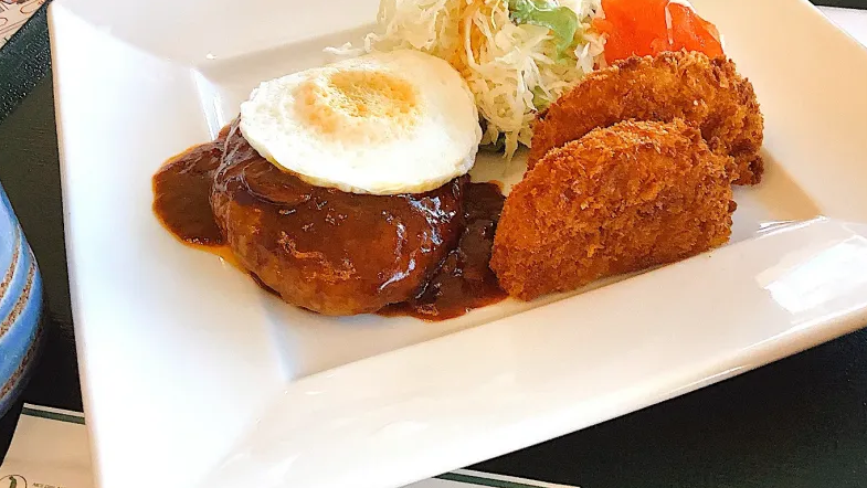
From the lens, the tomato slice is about 43 cm away.
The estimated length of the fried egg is 8 cm.
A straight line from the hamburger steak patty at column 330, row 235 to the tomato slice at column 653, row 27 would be 15 cm long.
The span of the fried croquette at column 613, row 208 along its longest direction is 8 cm.
